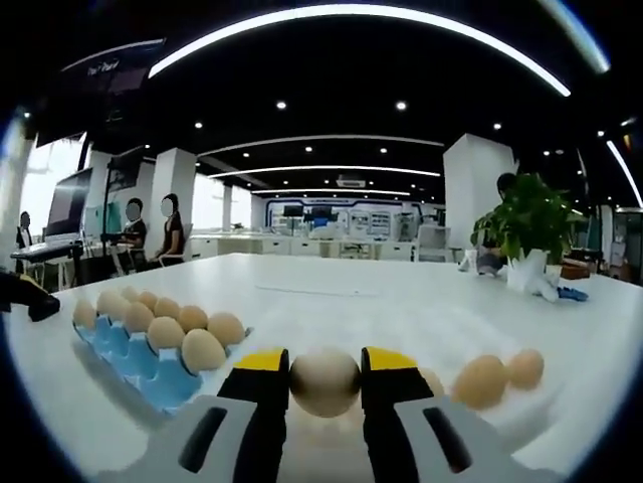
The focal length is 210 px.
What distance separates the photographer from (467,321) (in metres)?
0.23

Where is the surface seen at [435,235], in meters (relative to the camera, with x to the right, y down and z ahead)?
(1.610, -0.201, 2.798)

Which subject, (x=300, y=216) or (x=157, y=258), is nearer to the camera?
(x=157, y=258)

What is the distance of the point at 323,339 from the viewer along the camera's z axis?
8.24 inches

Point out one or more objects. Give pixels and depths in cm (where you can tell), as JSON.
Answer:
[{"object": "tabletop", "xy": [402, 302], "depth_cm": 41.5}, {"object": "egg tray", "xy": [151, 373]}]

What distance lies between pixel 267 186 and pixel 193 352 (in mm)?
6195

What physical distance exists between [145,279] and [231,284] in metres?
0.29

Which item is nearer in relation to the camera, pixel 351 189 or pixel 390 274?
pixel 390 274

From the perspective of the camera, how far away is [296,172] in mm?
5497

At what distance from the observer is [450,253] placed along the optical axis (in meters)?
2.67

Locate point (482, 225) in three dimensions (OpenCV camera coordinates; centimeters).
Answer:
(56.2, -8.5, 60.2)

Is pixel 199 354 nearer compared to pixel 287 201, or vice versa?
pixel 199 354

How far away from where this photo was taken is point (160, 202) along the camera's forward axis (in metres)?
3.32

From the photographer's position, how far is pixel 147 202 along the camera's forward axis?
11.812 ft

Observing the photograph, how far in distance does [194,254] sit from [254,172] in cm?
322.0

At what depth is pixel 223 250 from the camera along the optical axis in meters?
3.03

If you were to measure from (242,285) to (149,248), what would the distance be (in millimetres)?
4608

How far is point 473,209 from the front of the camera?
2.60 m
